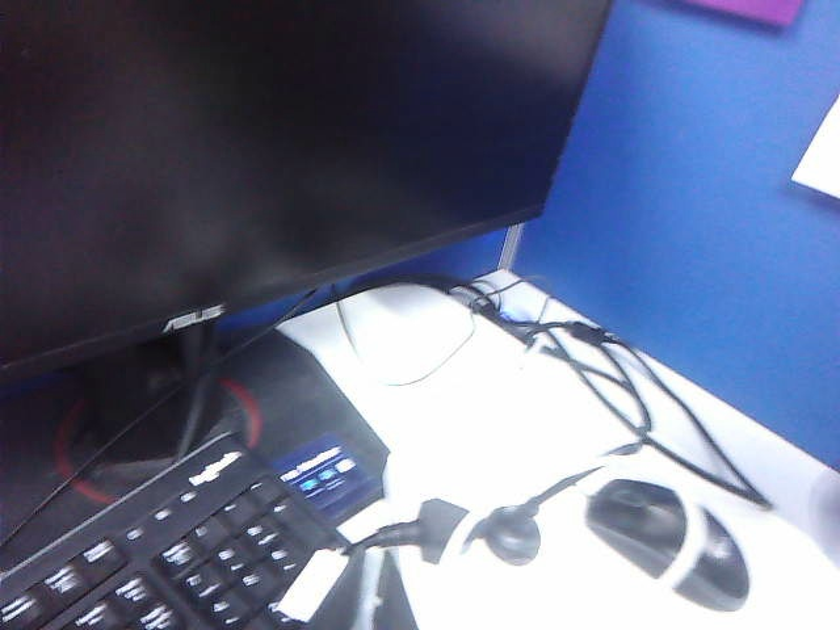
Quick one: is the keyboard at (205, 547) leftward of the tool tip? Yes
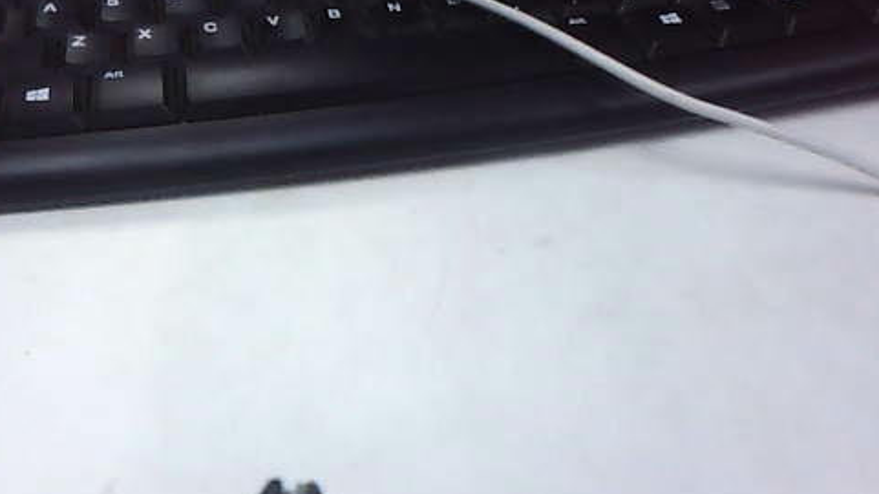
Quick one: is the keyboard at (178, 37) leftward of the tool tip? Yes
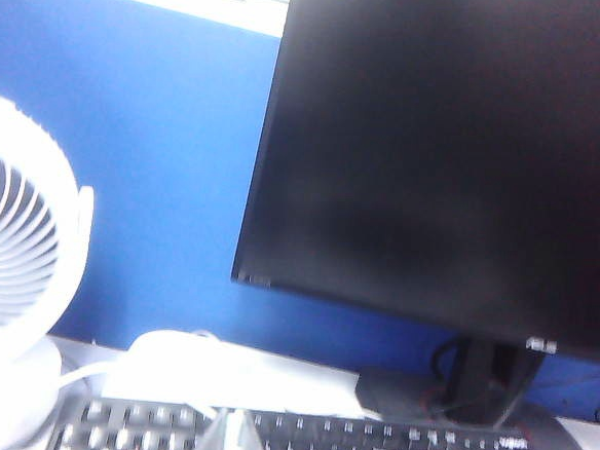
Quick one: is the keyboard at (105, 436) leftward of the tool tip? Yes
